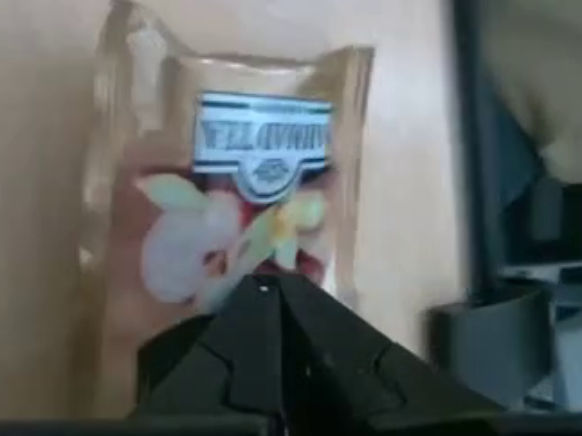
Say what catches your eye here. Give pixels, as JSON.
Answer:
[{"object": "sachet", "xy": [209, 280]}, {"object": "black frame rail", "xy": [467, 90]}]

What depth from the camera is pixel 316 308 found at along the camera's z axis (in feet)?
0.290

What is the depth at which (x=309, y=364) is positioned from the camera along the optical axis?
80 mm

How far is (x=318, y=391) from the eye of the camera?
0.252 ft

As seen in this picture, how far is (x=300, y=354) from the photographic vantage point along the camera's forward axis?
0.085m
